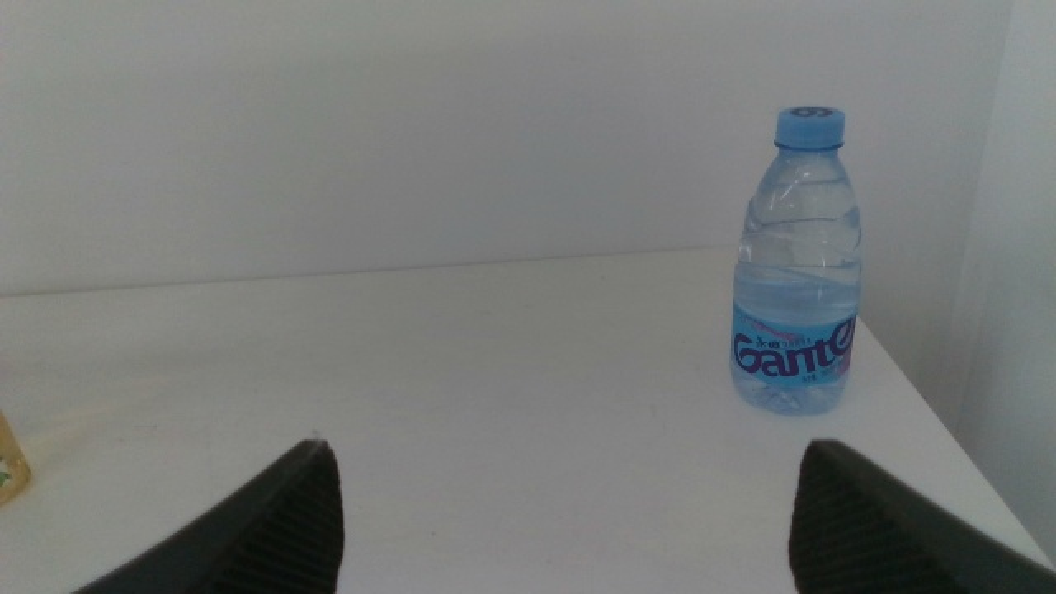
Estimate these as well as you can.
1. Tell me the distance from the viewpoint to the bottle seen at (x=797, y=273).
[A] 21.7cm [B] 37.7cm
[B] 37.7cm
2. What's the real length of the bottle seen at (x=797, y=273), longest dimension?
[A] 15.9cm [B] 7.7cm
[A] 15.9cm
